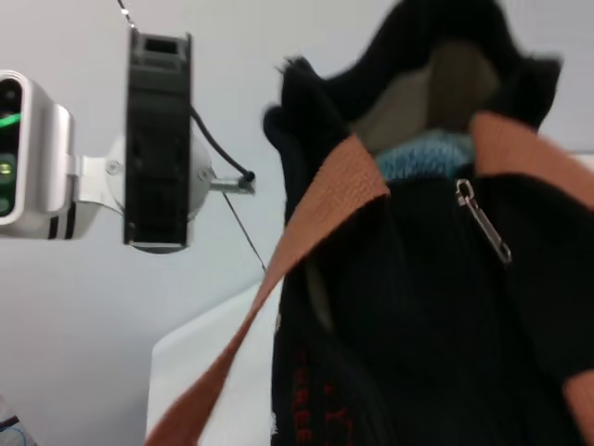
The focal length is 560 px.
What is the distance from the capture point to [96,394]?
2.728 feet

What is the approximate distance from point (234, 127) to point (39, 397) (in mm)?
475

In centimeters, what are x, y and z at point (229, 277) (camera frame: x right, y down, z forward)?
(-11.0, 8.0, 84.3)

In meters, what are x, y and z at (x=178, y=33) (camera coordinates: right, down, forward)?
(-0.165, -0.251, 0.748)

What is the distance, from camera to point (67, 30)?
2.352 feet

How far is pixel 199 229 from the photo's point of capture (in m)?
0.815

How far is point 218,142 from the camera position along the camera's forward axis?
794mm

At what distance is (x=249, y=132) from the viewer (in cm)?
80.2

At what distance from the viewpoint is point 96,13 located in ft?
2.365

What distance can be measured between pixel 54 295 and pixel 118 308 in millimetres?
87

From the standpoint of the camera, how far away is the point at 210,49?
76.2 cm

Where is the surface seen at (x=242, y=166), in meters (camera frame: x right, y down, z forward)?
(-0.088, -0.083, 0.811)

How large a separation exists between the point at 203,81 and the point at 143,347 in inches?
15.57

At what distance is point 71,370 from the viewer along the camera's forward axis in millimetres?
815

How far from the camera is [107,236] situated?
78.3 centimetres

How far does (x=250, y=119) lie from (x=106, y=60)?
20.1 centimetres

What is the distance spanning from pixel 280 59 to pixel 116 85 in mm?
224

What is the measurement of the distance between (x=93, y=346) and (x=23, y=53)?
0.405 metres
